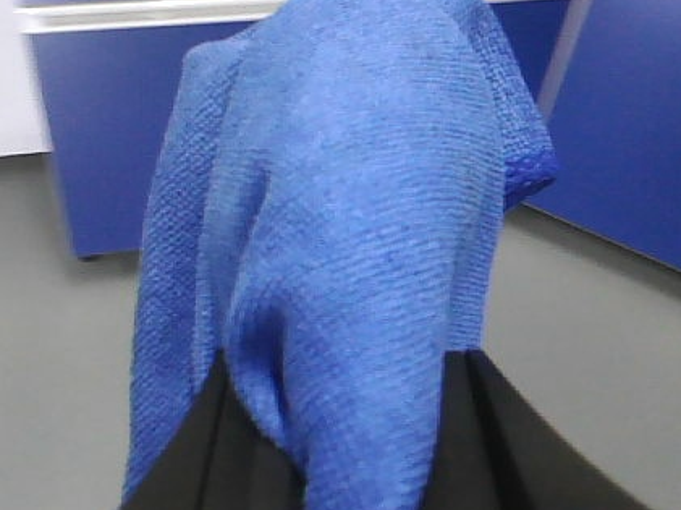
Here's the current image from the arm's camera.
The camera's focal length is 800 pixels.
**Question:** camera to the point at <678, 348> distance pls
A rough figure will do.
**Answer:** about 53 in

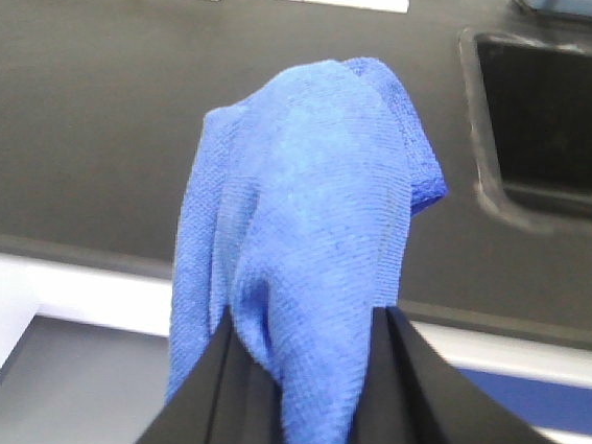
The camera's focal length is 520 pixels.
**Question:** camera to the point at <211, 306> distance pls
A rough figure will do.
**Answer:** about 5 in

